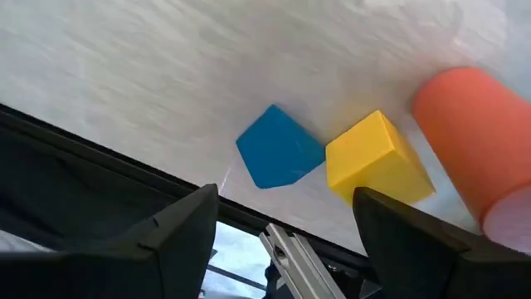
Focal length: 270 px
**Suppose the yellow block located at <378, 159> and a cup placed at the exact middle of the image trade positions. Which way does the cup travel, left or right?**
right

**Sorting the image centre and the yellow block located at <378, 159> by x ascending, which comes first, the centre or the object?**
the centre

**To crop this photo so the orange cylinder located at <474, 137> stays in but the blue block located at <278, 149> is cut off, which side should I trim from, right or left?**
left

**Imagine arms parked at each side of the frame. Which arm, left or right, would need to stretch more to reach the orange cylinder located at <474, 137>?**
left

**Assuming identical actual sizes, which would cover more pixels: the orange cylinder located at <474, 137> or the blue block located at <278, 149>?**
the orange cylinder

